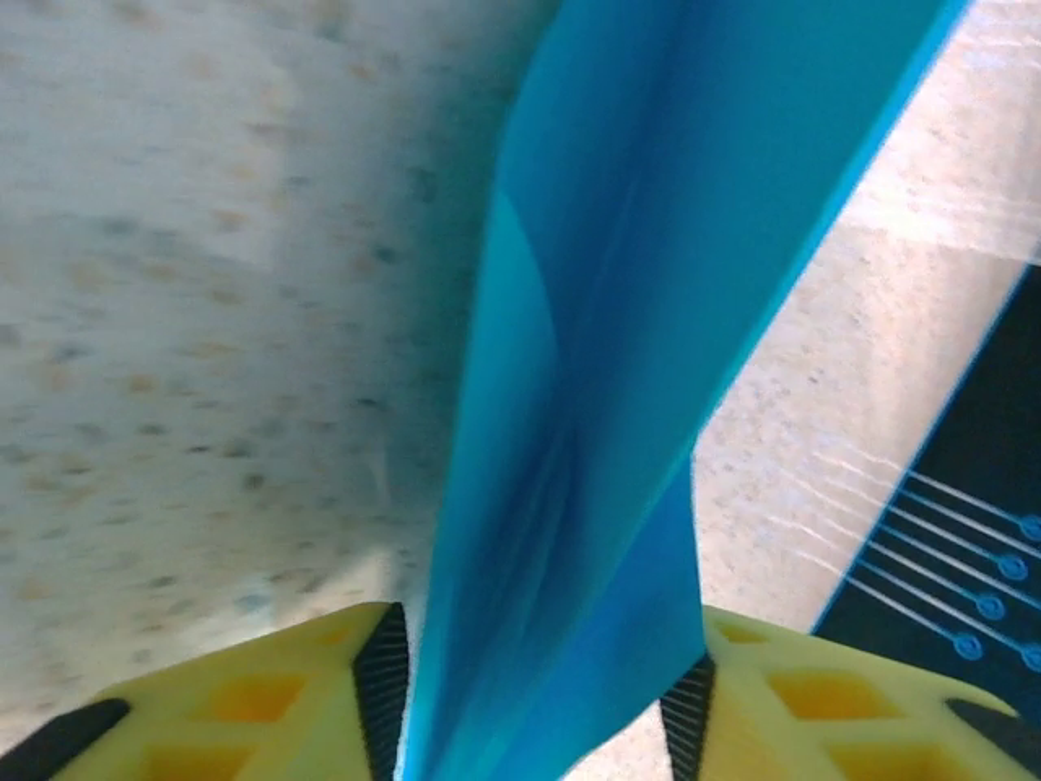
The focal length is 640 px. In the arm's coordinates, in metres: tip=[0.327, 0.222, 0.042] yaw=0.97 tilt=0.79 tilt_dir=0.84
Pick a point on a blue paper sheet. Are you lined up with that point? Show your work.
Blue paper sheet: at (570, 581)
Where the gripper would land if lowered vertically: (532, 633)
Error right in the picture ≈ 0.004 m
Error up in the picture ≈ 0.010 m
Picture right, in the arm's axes = (cos(yaw), sin(yaw)) = (cos(0.97), sin(0.97)) = (0.565, 0.825)
Picture up, in the arm's axes = (-sin(yaw), cos(yaw)) = (-0.825, 0.565)
Move = error right · picture right + error up · picture up = 0.004 · (0.565, 0.825) + 0.010 · (-0.825, 0.565) = (-0.006, 0.009) m
Goal = tip + move = (0.327, 0.222) + (-0.006, 0.009) = (0.321, 0.231) m
Distance to move = √((-0.006)² + 0.009²) = 0.011 m
Lined up (within 0.02 m)? 0.011 < 0.02, so yes
